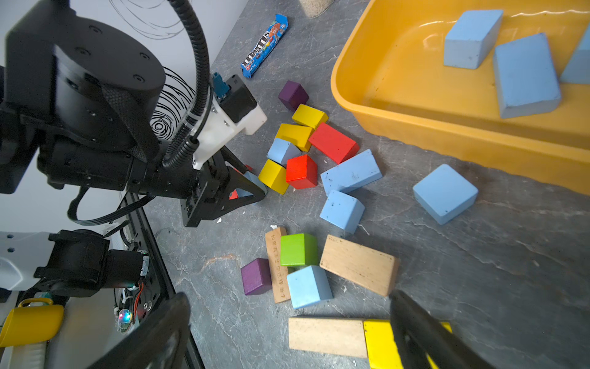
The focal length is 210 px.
How far do I shift left or right to line up with the green block (m)? right by 0.008 m
How far do I shift left or right to line up with the blue cube at (310, 290) (m)? right by 0.019 m
How far do I shift left or right to line up with the yellow tray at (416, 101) (m)? right by 0.133 m
Need depth of the blue cube at (310, 290) from the camera. In m, please. 0.190 m
